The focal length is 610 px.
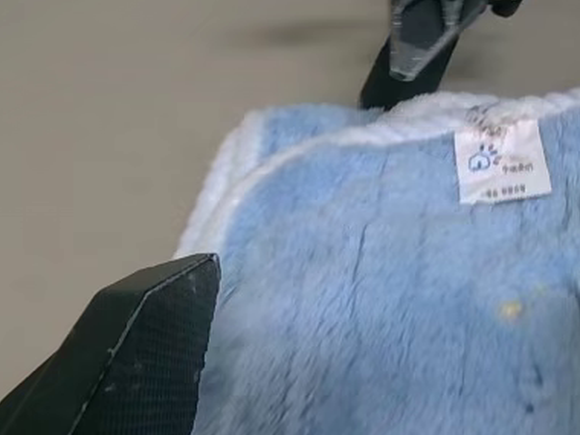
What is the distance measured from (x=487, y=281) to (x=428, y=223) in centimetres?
2.2

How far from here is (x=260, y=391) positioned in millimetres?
109

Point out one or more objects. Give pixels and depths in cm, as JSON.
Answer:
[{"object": "small white label", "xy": [502, 161], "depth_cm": 14.4}]

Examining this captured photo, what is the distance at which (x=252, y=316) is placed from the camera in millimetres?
124

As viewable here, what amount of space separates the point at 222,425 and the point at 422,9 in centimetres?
12.3

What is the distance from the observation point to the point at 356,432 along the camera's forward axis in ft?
0.335

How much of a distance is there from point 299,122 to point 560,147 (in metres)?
0.086

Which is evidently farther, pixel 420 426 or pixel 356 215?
pixel 356 215

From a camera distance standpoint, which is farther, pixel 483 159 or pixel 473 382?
pixel 483 159

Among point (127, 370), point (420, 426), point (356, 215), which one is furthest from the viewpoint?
point (356, 215)

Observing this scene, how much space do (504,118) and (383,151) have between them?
0.110 feet

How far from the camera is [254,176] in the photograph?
16.7cm

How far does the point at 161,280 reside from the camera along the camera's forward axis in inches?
3.36

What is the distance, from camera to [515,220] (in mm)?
133

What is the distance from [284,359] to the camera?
0.111 meters

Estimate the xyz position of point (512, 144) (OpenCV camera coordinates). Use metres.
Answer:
(0.056, -0.019, 0.147)

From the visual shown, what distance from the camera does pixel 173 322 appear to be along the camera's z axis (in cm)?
8.5

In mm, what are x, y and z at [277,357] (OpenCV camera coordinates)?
(-2, 26, 112)
